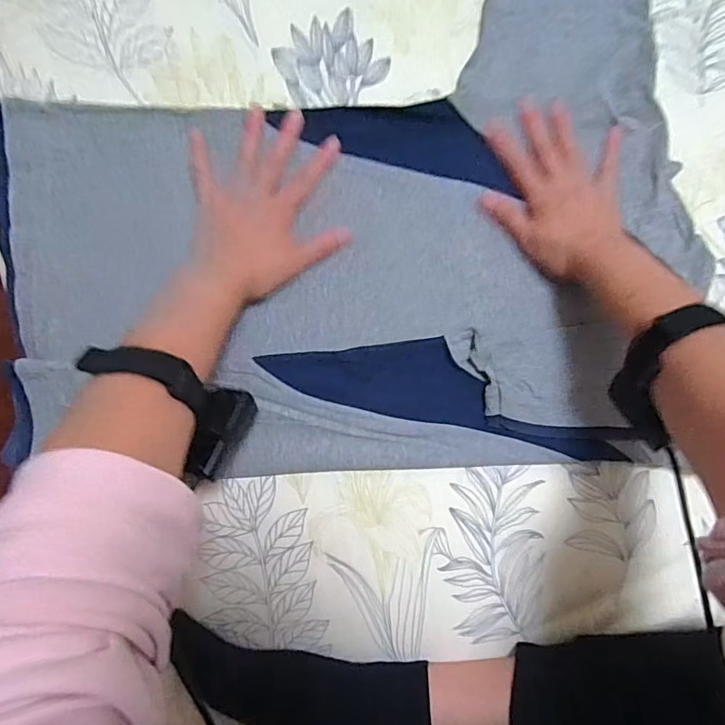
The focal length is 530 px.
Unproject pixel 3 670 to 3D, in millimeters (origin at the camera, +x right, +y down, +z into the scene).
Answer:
(-132, 114, 185)

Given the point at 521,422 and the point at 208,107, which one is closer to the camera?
the point at 521,422

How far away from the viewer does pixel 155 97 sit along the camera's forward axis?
50.1 centimetres

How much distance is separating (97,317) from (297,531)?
0.811 feet

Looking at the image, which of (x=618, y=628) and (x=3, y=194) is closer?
(x=618, y=628)

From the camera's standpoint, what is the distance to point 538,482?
0.446 meters

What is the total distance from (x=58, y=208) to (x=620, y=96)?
50.4cm

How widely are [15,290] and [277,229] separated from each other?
0.228m

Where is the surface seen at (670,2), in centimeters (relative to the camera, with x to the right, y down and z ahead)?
(29.0, -33.2, 53.0)

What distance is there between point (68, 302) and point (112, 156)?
132 mm

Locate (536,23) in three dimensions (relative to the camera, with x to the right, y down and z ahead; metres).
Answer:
(0.159, -0.300, 0.513)

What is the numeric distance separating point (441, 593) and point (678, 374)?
10.12 inches

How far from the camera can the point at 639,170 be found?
491mm

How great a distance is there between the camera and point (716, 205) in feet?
1.628

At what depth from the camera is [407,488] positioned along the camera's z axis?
442 mm

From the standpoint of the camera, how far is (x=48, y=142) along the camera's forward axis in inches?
19.12

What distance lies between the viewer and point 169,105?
50.1 centimetres

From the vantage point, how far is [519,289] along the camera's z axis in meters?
0.476

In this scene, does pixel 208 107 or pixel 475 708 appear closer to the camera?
pixel 475 708

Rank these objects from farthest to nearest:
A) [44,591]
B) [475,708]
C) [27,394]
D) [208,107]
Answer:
[208,107], [27,394], [475,708], [44,591]

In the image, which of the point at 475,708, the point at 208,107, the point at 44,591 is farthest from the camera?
the point at 208,107

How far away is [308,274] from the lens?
18.61 inches

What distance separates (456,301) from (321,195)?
150mm
